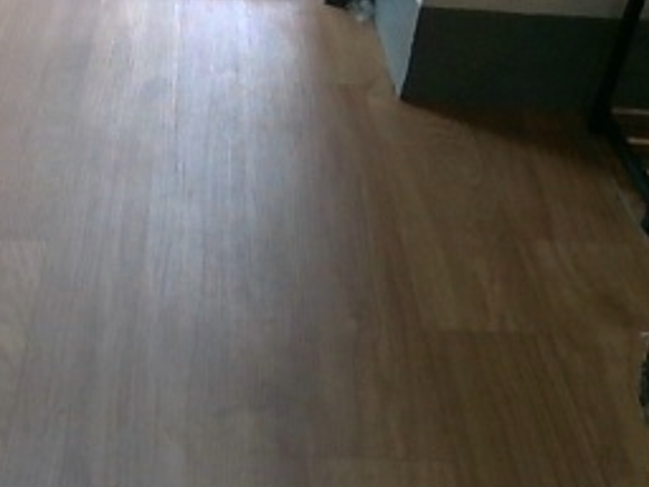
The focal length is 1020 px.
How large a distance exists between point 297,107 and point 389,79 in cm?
13.0

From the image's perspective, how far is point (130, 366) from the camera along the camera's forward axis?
75.0 cm

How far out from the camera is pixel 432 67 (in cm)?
112.4

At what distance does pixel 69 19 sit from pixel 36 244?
1.479 feet

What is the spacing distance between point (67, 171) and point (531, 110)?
1.657 feet

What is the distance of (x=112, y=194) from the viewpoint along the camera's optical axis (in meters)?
0.917

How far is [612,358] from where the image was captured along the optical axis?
82.8 cm

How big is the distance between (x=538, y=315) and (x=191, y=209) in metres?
0.303

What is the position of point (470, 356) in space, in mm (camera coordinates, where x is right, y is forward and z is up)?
(106, 808, -83)

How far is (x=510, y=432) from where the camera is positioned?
75.7 cm

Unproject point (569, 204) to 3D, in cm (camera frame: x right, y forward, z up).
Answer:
(22.0, 99.1, 3.9)

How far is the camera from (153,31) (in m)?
1.192

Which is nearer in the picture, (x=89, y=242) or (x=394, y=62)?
(x=89, y=242)

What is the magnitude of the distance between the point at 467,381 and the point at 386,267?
0.133m

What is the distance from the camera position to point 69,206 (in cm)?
89.5

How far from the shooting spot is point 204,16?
1.237 meters

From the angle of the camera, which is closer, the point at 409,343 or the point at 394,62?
the point at 409,343

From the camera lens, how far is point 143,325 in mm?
785

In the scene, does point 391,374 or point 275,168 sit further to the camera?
point 275,168

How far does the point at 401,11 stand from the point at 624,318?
45.6 centimetres

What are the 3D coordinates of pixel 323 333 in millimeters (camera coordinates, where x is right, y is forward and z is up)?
(-4, 806, -68)
